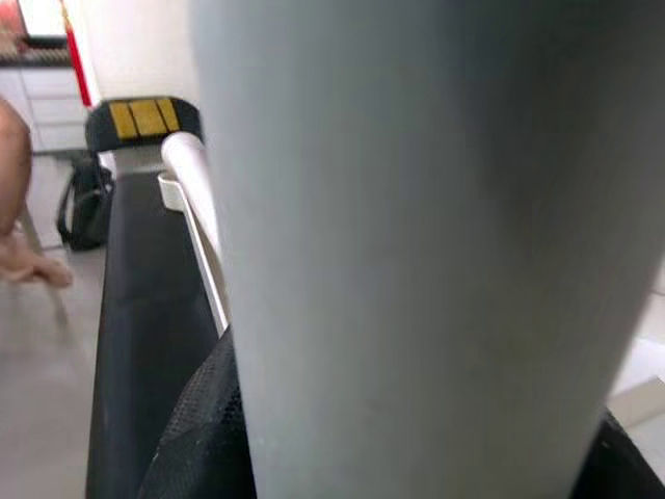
Question: Say how far the spot at (353,261) is from the spot at (121,419). I need it in inches.
Answer: Around 11.2 inches, point to point.

Question: distance the spot at (641,462) and the spot at (310,156)
I need it in inches.
Answer: Around 2.7 inches.

Question: Depth to the spot at (316,159), please. I need it in inches.
Answer: Looks like 1.7 inches.

Question: Length of the straight line joining the spot at (547,192) and the spot at (316,159) (inches)?
Answer: I'd say 0.9 inches.

Question: Say which is nearer to the lens: the spot at (121,419) or the spot at (547,192).
Answer: The closer one is the spot at (547,192).

Question: Checking: how far is the spot at (310,156) from my camera right now (inches)?
Answer: Looks like 1.8 inches.

